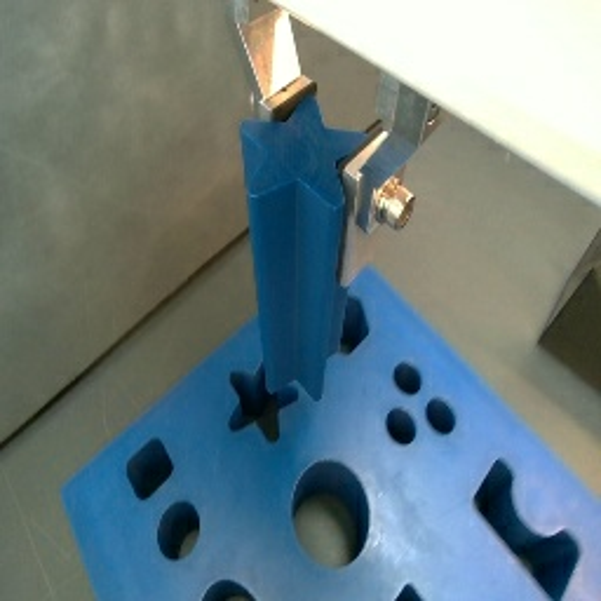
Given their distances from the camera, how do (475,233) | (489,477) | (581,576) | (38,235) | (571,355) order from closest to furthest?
(581,576) < (489,477) < (38,235) < (571,355) < (475,233)

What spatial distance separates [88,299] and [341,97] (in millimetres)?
320

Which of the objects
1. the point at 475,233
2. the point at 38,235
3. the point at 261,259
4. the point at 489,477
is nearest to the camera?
the point at 261,259

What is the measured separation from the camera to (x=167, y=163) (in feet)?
1.069

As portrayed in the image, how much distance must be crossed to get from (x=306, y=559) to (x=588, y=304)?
25.3 cm

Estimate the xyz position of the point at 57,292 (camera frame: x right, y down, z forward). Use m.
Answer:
(-0.184, -0.006, 0.284)

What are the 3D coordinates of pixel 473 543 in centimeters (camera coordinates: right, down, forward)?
(9.8, 9.9, 19.9)

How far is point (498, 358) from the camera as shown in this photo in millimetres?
313

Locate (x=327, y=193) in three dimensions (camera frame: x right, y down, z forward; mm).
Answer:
(11, -26, 115)

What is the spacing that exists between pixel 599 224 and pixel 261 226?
43.4 centimetres

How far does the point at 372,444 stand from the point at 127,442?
14.9 centimetres

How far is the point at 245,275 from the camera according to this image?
35.1 cm

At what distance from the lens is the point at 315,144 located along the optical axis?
0.125 metres

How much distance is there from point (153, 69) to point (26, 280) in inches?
6.55

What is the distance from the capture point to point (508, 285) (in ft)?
1.153

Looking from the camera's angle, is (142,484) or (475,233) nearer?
(142,484)

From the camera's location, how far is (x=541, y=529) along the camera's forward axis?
203mm

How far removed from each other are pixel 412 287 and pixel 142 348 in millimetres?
247

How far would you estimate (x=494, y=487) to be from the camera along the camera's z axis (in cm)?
23.2

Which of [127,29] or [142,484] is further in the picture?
[127,29]

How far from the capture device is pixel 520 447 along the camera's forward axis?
22.5cm

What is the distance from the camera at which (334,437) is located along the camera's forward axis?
0.226m

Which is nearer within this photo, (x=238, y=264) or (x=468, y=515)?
(x=468, y=515)
